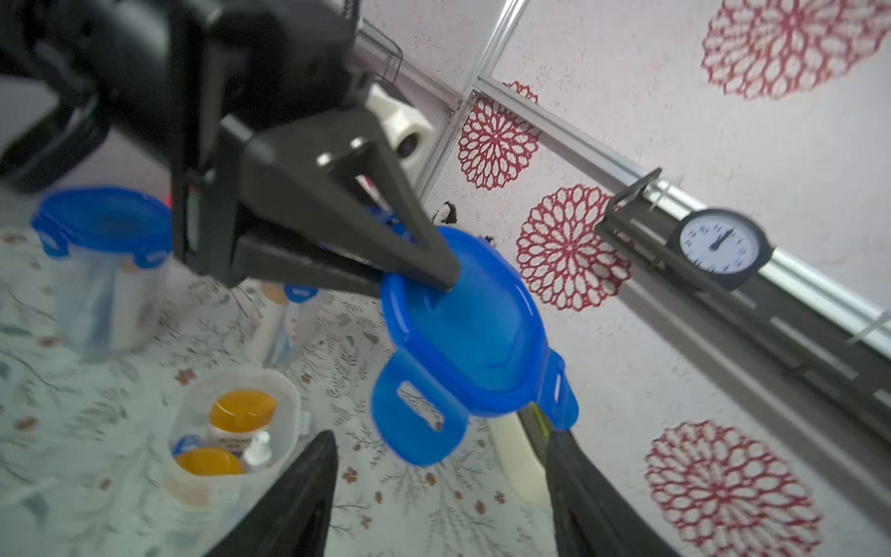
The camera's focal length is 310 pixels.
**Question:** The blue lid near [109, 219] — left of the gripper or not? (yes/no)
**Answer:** yes

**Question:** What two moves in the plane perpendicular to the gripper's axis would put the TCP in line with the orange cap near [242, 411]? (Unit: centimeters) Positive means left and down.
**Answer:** 15.0, 10.2

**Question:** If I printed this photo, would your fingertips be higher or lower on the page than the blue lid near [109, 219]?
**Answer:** lower

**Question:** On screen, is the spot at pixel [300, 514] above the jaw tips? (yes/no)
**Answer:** no

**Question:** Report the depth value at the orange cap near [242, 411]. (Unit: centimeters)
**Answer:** 23.2

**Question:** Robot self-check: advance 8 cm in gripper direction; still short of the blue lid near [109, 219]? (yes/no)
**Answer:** yes

